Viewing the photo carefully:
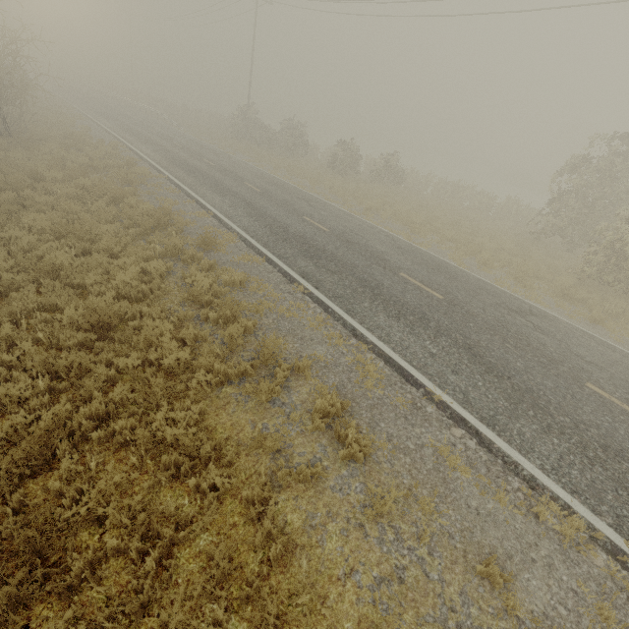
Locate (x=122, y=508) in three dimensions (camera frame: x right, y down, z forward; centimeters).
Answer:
(-252, 255, 413)

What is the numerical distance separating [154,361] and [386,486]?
4600mm

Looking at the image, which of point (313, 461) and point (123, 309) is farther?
point (123, 309)

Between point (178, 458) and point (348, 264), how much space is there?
806 centimetres

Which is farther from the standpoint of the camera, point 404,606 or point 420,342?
point 420,342

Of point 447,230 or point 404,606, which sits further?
point 447,230

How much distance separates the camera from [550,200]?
17.5 m

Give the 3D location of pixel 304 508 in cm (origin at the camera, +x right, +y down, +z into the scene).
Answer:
(-14, 272, 440)

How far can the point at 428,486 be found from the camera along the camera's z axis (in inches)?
194

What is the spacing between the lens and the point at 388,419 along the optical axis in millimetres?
5910

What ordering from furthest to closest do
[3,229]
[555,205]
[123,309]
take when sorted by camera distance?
[555,205]
[3,229]
[123,309]

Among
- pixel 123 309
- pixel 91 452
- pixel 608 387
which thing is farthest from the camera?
pixel 608 387

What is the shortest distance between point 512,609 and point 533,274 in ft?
42.2

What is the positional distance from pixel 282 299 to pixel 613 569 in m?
7.72

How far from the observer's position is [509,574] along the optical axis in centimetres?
410

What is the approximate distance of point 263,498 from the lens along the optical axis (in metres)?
4.36

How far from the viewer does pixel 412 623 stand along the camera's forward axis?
3.55 meters

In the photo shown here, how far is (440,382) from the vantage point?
266 inches

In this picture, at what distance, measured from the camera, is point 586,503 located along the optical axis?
4977mm

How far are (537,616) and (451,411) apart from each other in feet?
9.76

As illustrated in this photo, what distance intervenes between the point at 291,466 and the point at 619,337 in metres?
12.2
